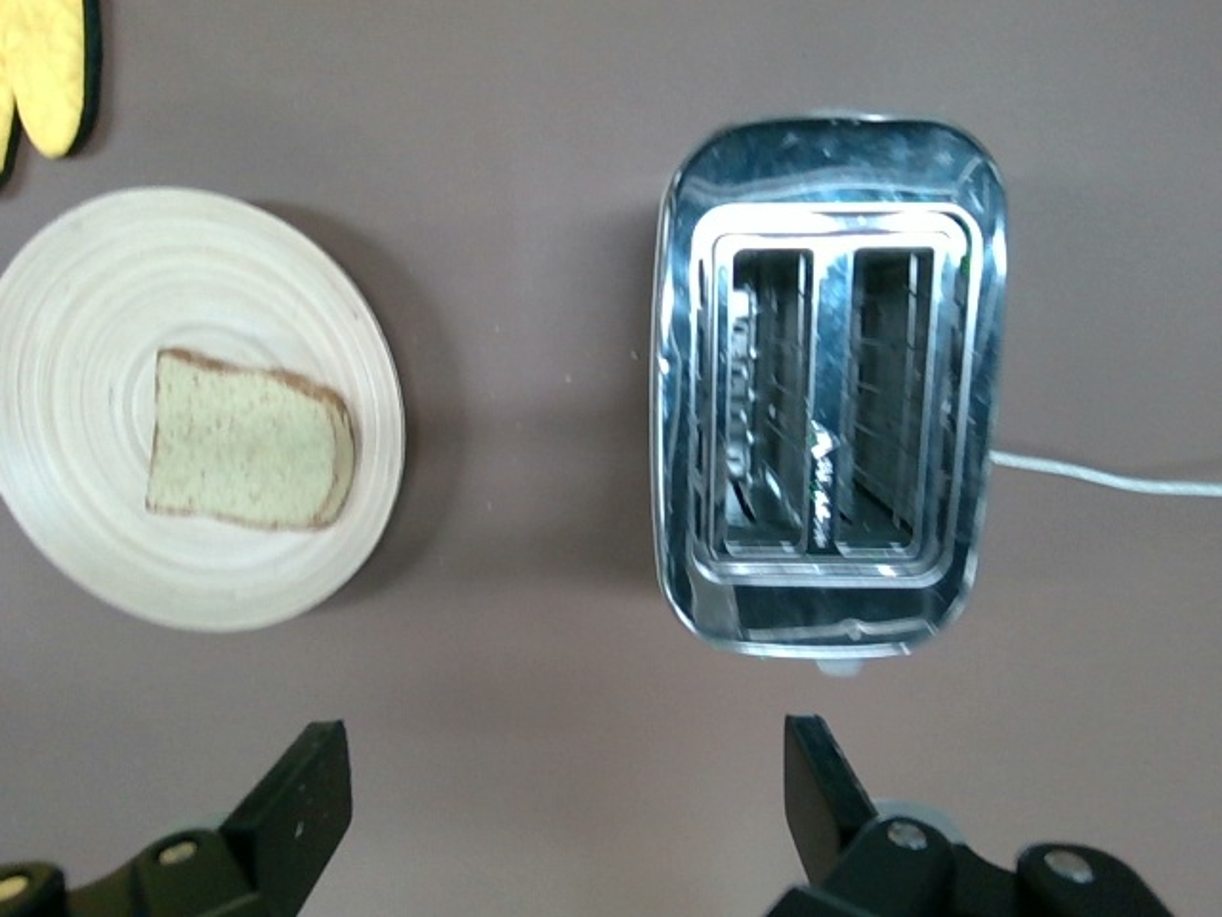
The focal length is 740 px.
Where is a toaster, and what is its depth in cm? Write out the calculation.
Location: (827, 383)
Endpoints: (735, 126), (967, 591)
Apparent size = √((967 - 735)² + (591 - 126)²) = 520 px
Real size ≈ 23.7 cm
Distance = focal length · real size / apparent size = 740 · 23.7 / 520 = 33.7 cm
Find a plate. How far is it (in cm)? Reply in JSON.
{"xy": [230, 266], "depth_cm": 49.1}
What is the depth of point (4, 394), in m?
0.513
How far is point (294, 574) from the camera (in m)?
0.523
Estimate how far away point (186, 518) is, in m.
0.532
